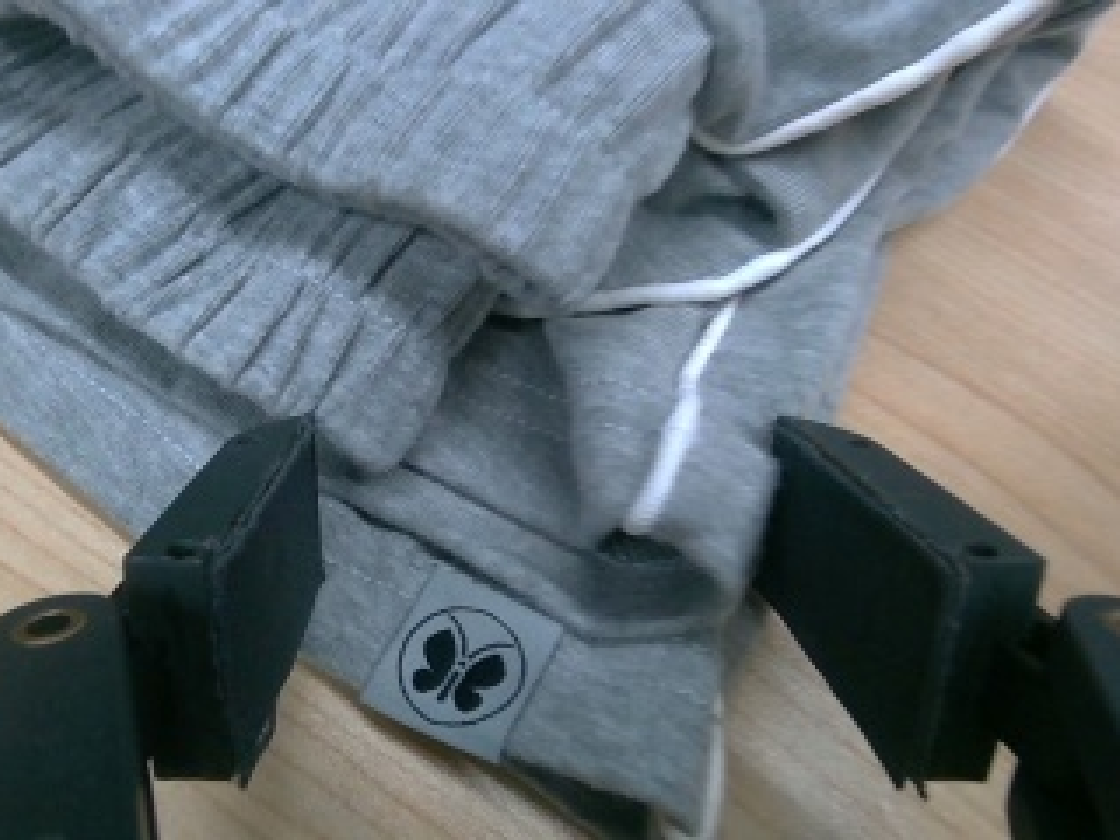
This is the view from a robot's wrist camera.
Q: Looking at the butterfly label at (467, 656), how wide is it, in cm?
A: 1.8 centimetres.
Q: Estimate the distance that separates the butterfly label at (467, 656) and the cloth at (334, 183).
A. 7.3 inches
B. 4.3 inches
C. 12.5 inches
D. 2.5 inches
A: D
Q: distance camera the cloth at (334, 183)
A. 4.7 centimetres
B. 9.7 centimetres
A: B
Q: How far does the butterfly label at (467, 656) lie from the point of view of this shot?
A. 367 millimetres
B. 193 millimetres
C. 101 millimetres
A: C
